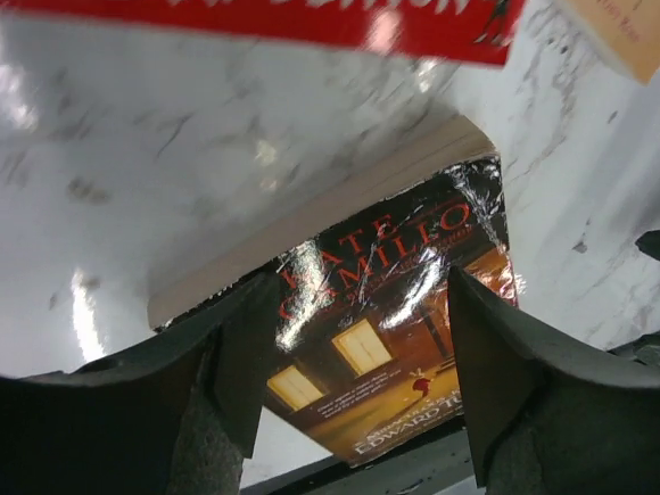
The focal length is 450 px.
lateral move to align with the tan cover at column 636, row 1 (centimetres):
right 9.5
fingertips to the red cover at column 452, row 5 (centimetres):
8.6
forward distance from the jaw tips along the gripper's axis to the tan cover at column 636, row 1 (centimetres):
7.5
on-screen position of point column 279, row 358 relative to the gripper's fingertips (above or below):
below
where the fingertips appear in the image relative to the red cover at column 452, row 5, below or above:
below
